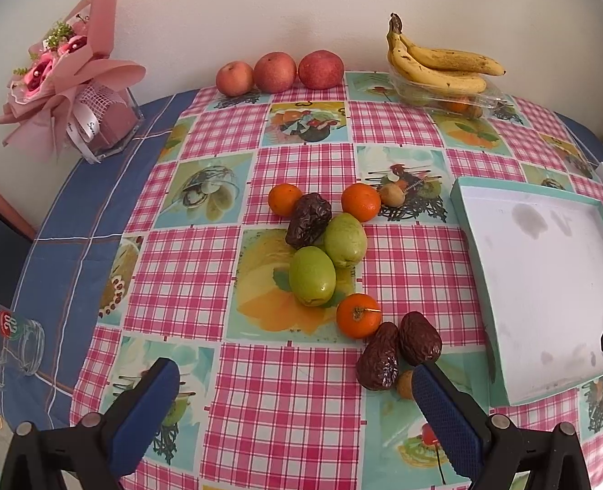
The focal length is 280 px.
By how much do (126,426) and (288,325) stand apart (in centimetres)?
18.2

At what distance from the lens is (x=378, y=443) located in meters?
0.17

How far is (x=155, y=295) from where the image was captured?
0.861 feet

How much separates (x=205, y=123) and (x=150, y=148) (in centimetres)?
10.6

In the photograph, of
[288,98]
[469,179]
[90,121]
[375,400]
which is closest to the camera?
[375,400]

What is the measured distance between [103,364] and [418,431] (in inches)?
12.23

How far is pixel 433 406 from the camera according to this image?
0.257 ft

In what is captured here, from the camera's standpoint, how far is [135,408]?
0.206 feet

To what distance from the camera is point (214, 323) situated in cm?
24.0

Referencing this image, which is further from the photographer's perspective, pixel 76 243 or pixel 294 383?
pixel 76 243

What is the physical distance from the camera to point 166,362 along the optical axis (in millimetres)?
88

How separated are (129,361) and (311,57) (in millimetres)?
500

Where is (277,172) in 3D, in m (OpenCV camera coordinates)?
(-0.028, -0.088, 0.330)

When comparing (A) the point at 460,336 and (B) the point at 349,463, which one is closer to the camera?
(B) the point at 349,463

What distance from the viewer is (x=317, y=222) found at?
25.7 centimetres

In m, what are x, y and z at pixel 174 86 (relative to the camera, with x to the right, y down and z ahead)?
(-0.276, -0.363, 0.505)

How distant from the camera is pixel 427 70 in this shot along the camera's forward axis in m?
0.32

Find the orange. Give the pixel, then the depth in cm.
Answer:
(359,315), 20.1 cm
